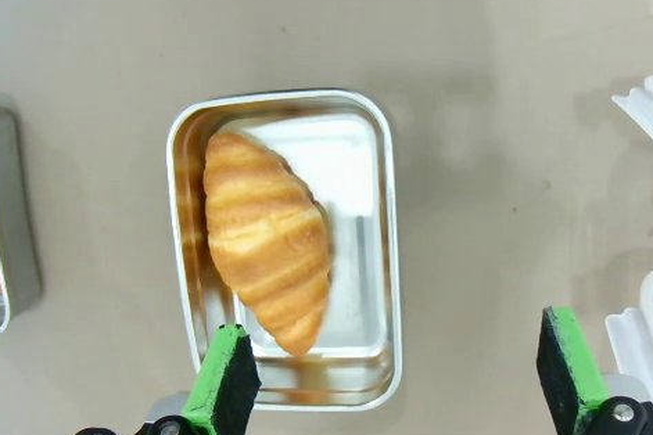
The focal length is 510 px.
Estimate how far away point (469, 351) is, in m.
0.331
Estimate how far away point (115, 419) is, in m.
0.363
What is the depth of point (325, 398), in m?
0.304
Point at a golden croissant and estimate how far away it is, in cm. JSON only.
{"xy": [268, 234], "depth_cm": 27.7}
